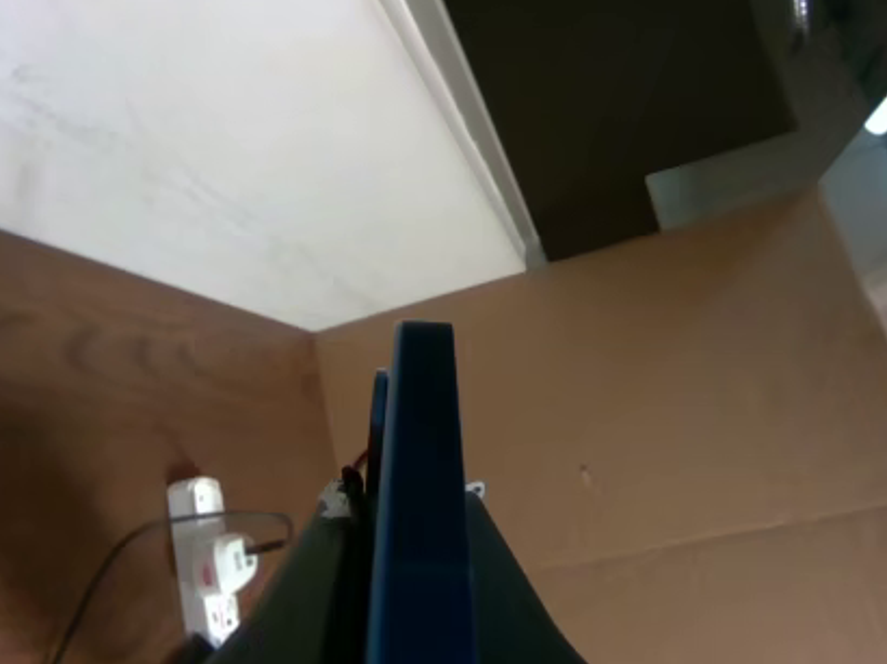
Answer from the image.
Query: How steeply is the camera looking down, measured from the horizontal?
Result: 11 degrees.
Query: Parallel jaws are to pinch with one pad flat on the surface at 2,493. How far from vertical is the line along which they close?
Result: 0 degrees.
